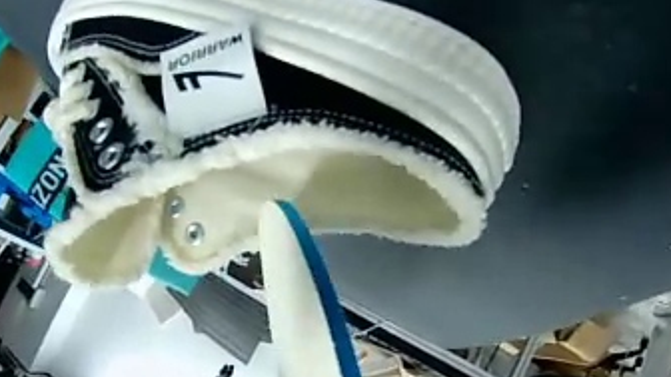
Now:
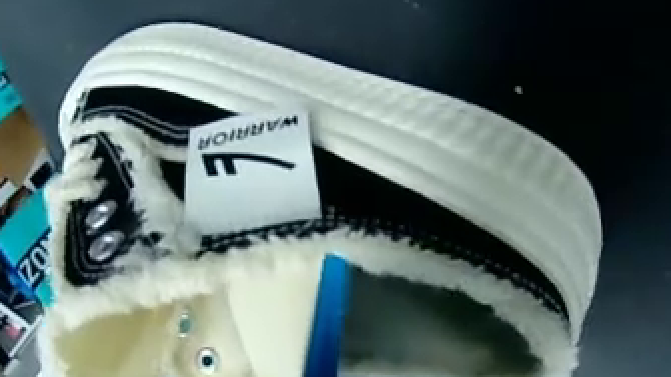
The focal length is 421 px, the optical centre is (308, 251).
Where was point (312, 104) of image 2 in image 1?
[257, 19]
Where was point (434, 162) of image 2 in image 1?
[355, 57]
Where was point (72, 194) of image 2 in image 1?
[73, 116]
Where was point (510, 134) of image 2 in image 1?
[421, 27]
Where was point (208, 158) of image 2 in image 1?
[178, 77]
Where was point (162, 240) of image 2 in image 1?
[155, 146]
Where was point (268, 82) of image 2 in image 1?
[222, 2]
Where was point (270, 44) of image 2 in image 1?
out of view
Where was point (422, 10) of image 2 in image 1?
out of view
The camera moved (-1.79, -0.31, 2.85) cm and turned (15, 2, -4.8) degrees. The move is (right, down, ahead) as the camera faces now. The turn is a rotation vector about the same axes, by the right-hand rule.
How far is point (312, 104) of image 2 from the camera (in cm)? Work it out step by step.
In image 1: (257, 19)
Lens distortion: too large to triangulate
Estimated depth: about 11.2 cm
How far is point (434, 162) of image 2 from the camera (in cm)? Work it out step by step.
In image 1: (355, 57)
Lens distortion: too large to triangulate
Estimated depth: about 9.6 cm
